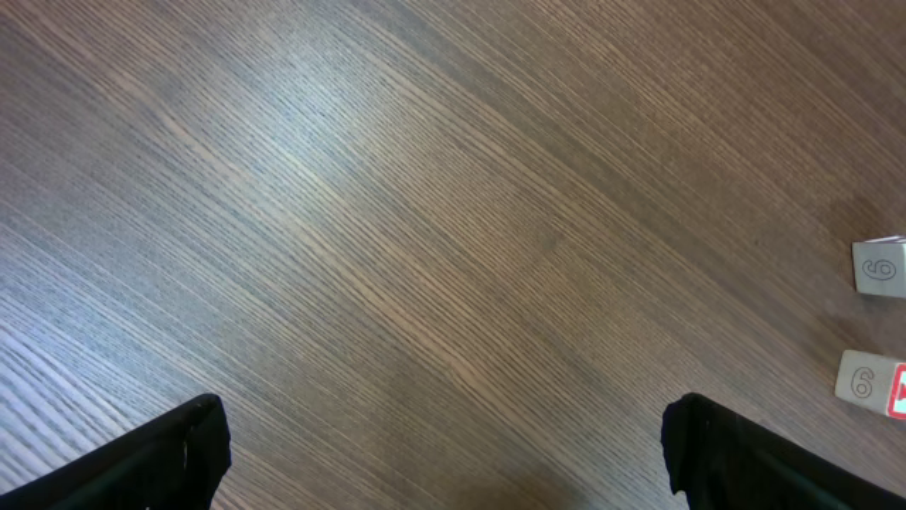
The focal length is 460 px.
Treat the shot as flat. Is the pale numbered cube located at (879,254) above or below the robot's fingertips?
above
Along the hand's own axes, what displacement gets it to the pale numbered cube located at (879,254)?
right by 23.8 cm; down by 3.9 cm; forward by 15.9 cm
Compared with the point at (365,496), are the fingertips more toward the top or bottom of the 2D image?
top
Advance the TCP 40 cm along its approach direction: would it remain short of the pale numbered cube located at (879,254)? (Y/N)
N
